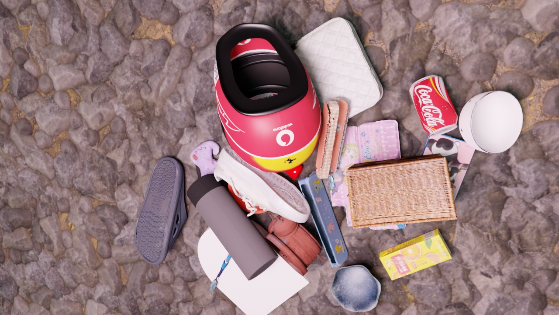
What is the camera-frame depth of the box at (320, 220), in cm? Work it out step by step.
Edge pixels: (308, 176), (343, 263)
Real span across the line of sight ≈ 20.7 cm
Span in pixels = √((343 − 308)² + (263 − 176)²) = 94 px
Focal length ≈ 400 px
Depth = focal length × real span ÷ span in pixels = 400 × 20.7 ÷ 94 = 88.1 cm
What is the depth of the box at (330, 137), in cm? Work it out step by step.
Edge pixels: (337, 97), (327, 178)
Real span across the line of sight ≈ 16.7 cm
Span in pixels = √((337 − 327)² + (178 − 97)²) = 82 px
Depth = focal length × real span ÷ span in pixels = 400 × 16.7 ÷ 82 = 81.5 cm
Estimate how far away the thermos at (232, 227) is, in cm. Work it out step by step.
Edge pixels: (196, 179), (264, 270)
Real span across the line of sight ≈ 25.3 cm
Span in pixels = √((264 − 196)² + (270 − 179)²) = 114 px
Depth = focal length × real span ÷ span in pixels = 400 × 25.3 ÷ 114 = 88.8 cm
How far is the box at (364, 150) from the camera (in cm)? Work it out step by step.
Edge pixels: (365, 122), (371, 229)
Real span across the line of sight ≈ 22.9 cm
Span in pixels = √((371 − 365)² + (229 − 122)²) = 107 px
Depth = focal length × real span ÷ span in pixels = 400 × 22.9 ÷ 107 = 85.6 cm
